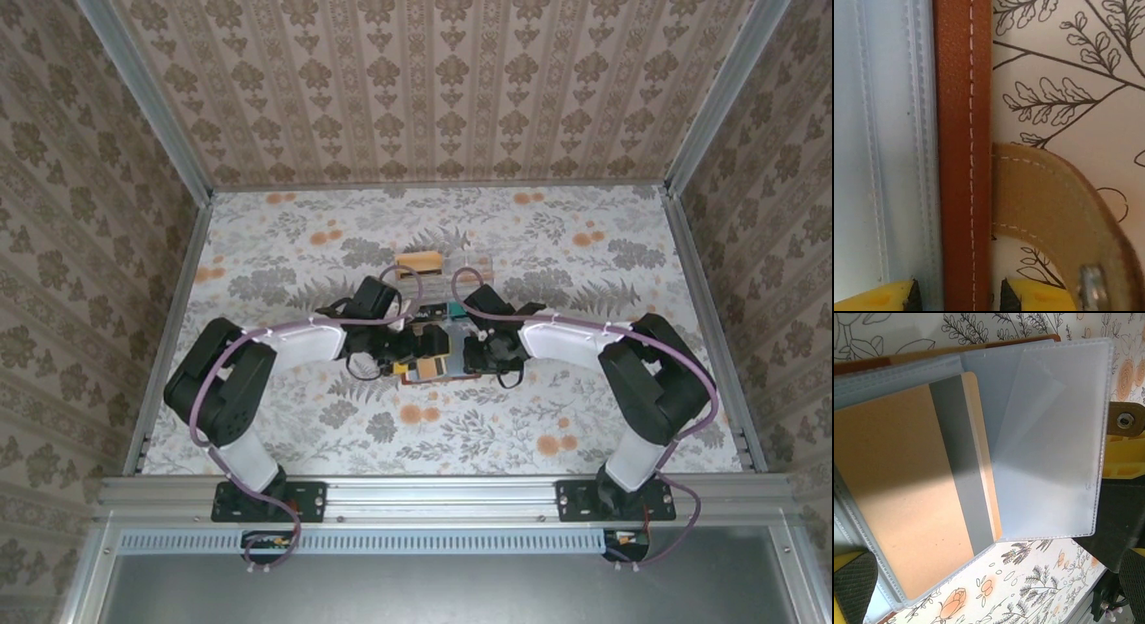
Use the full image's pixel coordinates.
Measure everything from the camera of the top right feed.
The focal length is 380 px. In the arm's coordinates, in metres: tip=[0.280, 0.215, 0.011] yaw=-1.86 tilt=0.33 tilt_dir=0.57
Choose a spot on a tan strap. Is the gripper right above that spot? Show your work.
Tan strap: pixel (1065, 220)
Spot straight below the gripper: (961, 294)
Error right in the picture ≈ 0.024 m
Error up in the picture ≈ 0.025 m
Picture right, in the arm's axes = (cos(yaw), sin(yaw)) = (cos(-1.86), sin(-1.86)) = (-0.285, -0.958)
Picture up, in the arm's axes = (-sin(yaw), cos(yaw)) = (0.958, -0.285)
Move = error right * picture right + error up * picture up = 0.024 * (-0.285, -0.958) + 0.025 * (0.958, -0.285) = (0.017, -0.030) m
New position = tip + move = (0.280, 0.215) + (0.017, -0.030) = (0.297, 0.185) m
Length of the move = sqrt(0.017^2 + (-0.030)^2) = 0.034 m
Lined up (within 0.02 m)? 0.034 >= 0.02, so no
